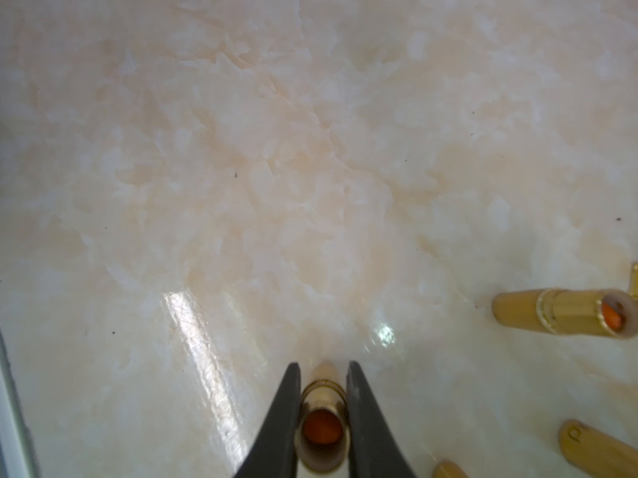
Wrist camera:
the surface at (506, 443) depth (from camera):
13.7 centimetres.
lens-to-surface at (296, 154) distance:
17.3 centimetres.
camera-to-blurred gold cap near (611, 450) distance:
11.8 centimetres.
